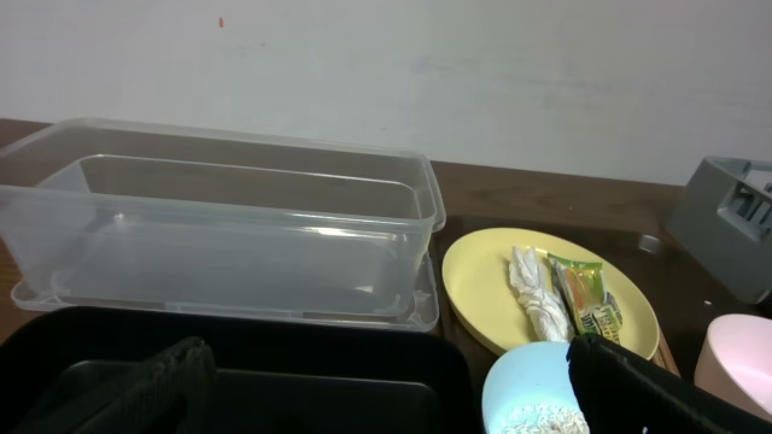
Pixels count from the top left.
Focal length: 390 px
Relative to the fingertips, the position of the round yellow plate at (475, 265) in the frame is higher.
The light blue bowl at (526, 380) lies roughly 0.20 m from the fingertips.
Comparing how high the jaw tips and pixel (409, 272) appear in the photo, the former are lower.
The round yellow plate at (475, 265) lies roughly 0.30 m from the fingertips.
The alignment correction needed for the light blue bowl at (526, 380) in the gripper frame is 0.09 m to the right and 0.14 m down.
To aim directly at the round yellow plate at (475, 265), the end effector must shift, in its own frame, down.
